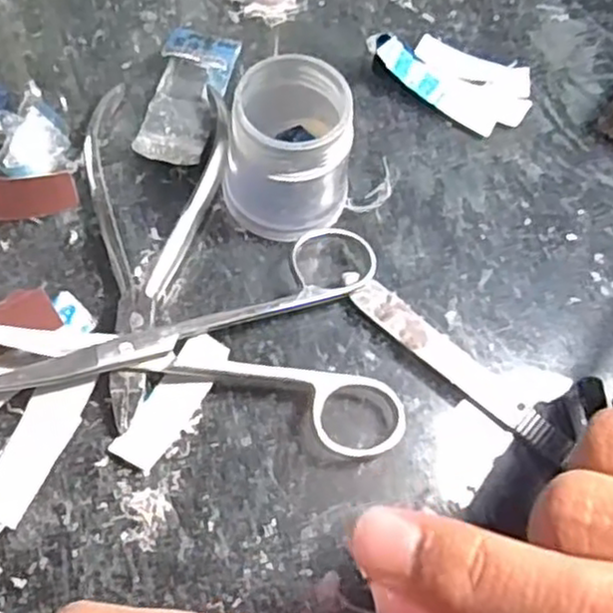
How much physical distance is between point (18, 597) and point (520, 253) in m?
0.20

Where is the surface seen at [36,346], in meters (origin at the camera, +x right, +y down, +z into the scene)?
(-0.083, 0.012, 0.224)

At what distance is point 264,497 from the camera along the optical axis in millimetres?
229

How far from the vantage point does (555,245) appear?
0.895 feet

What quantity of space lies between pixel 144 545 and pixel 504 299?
5.70 inches

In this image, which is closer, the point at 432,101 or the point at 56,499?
the point at 56,499

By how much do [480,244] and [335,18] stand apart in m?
0.12

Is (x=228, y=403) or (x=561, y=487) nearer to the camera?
(x=561, y=487)

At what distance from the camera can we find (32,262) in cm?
25.1

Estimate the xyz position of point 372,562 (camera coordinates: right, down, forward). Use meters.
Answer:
(0.010, 0.041, 0.123)

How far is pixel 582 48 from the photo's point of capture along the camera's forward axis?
0.31m

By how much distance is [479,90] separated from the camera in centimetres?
29.4

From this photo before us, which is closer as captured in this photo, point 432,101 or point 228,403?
point 228,403

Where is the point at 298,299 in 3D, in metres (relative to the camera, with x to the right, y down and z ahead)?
(-0.003, -0.002, 0.244)

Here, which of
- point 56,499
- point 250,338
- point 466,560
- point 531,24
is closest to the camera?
point 466,560

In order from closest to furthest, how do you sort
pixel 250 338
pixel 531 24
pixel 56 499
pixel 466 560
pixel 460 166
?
1. pixel 466 560
2. pixel 56 499
3. pixel 250 338
4. pixel 460 166
5. pixel 531 24

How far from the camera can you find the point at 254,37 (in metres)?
0.30

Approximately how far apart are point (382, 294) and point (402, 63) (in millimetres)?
97

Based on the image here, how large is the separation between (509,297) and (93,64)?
0.598ft

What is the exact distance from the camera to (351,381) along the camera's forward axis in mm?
238

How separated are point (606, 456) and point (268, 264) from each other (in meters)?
0.15

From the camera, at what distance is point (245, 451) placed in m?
0.23

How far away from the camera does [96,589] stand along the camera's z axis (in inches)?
8.42
